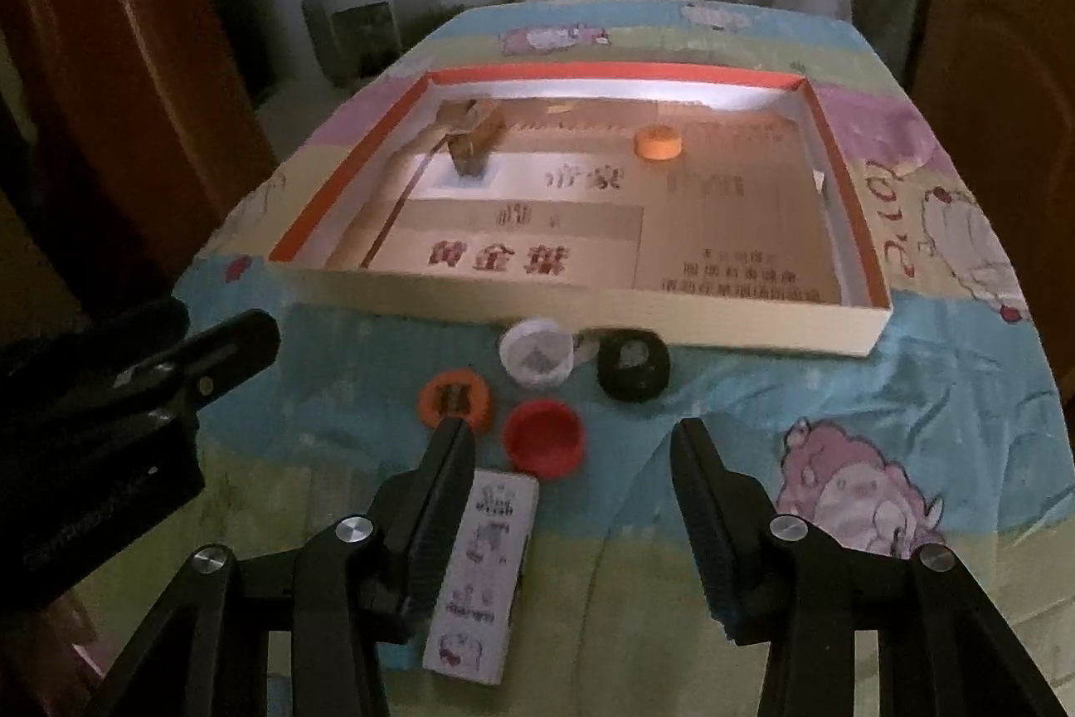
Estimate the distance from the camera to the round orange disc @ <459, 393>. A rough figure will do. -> ~199 mm
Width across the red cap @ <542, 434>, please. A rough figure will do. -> ~31 mm
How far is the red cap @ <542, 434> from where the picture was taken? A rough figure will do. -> ~187 mm
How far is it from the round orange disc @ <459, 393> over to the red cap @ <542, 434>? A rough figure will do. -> ~38 mm
